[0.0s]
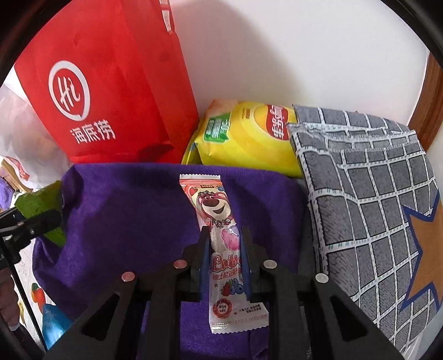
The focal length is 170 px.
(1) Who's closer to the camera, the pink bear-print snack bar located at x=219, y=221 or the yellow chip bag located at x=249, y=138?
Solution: the pink bear-print snack bar
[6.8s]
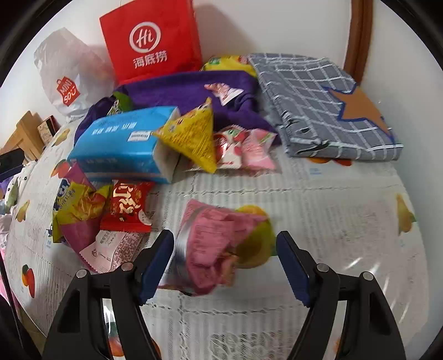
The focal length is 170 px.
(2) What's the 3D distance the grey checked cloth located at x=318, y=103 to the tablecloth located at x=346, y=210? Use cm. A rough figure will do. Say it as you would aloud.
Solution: twenty-one centimetres
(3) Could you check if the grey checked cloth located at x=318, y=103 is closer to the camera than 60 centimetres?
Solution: yes
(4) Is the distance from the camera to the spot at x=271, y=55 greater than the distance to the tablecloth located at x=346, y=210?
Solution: yes
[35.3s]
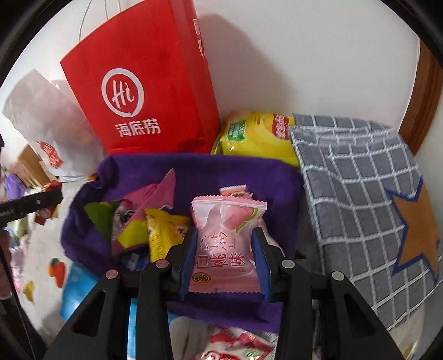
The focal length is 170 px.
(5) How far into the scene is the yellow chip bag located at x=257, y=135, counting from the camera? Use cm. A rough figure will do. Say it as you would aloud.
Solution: twenty-five centimetres
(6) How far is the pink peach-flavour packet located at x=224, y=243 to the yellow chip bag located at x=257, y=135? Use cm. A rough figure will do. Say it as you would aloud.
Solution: twenty centimetres
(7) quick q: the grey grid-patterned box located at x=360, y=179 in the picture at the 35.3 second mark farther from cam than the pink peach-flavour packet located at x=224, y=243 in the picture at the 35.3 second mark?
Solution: yes
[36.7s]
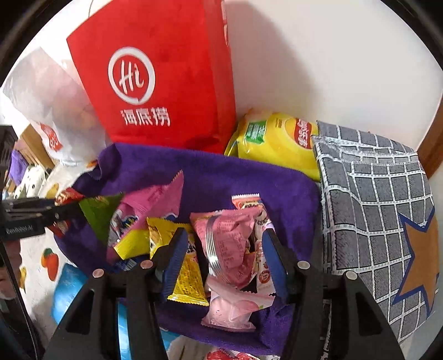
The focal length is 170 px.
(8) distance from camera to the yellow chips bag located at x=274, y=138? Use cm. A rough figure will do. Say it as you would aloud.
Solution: twenty-three centimetres
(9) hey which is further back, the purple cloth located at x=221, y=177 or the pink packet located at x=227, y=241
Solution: the purple cloth
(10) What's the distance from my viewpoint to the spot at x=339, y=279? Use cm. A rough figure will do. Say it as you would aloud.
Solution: six centimetres
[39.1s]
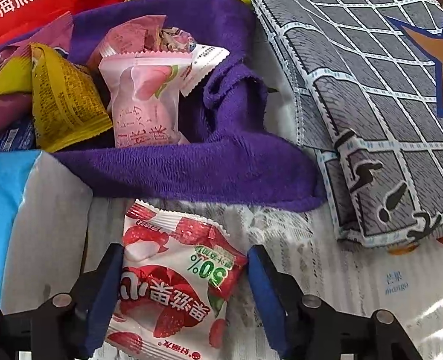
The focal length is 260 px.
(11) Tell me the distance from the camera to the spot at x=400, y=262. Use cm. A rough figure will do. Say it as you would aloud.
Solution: twelve centimetres
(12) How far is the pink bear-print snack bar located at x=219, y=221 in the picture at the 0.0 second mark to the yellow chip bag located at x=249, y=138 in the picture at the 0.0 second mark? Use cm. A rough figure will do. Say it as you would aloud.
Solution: eleven centimetres
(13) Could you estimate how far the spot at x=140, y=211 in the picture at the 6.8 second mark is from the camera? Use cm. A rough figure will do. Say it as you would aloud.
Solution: fifteen centimetres
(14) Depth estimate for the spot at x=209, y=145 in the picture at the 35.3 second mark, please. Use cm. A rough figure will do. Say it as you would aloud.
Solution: twenty-six centimetres
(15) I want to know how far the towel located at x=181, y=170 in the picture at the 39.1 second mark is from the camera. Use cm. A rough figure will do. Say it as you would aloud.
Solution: twelve centimetres
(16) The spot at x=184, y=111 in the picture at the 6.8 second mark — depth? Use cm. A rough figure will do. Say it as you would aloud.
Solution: twenty-seven centimetres
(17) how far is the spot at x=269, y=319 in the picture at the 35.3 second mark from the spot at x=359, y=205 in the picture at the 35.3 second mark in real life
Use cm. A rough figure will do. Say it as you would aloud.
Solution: eighteen centimetres
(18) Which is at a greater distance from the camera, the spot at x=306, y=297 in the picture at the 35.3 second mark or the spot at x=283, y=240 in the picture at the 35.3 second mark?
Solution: the spot at x=283, y=240 in the picture at the 35.3 second mark
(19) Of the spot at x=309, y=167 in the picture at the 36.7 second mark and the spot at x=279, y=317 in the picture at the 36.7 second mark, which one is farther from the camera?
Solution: the spot at x=309, y=167 in the picture at the 36.7 second mark
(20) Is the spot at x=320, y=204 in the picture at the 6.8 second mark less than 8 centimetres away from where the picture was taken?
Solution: no
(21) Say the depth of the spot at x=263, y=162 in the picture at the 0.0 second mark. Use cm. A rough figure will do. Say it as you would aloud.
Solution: eighteen centimetres
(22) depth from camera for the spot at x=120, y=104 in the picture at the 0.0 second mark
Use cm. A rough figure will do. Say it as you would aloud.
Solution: twelve centimetres
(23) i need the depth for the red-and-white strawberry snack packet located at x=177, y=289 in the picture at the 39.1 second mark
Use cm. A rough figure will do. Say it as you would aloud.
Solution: nine centimetres
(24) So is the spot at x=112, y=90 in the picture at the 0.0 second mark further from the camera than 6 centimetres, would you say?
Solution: yes
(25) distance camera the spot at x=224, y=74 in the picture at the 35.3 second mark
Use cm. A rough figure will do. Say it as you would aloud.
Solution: twenty-six centimetres
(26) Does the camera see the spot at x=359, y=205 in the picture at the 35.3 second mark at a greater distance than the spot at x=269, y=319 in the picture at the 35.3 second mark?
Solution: yes
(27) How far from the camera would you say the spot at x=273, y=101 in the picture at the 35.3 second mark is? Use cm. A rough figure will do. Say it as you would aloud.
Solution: twenty-nine centimetres
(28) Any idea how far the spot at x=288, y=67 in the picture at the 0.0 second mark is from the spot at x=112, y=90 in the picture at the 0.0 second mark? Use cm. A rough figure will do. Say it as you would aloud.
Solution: twenty-two centimetres
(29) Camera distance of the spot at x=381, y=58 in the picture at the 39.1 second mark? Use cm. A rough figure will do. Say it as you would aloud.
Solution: sixteen centimetres
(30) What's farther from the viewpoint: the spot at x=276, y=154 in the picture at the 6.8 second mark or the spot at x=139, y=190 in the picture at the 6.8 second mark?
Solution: the spot at x=276, y=154 in the picture at the 6.8 second mark
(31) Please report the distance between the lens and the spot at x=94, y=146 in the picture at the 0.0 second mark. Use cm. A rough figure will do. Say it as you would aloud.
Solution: seventeen centimetres
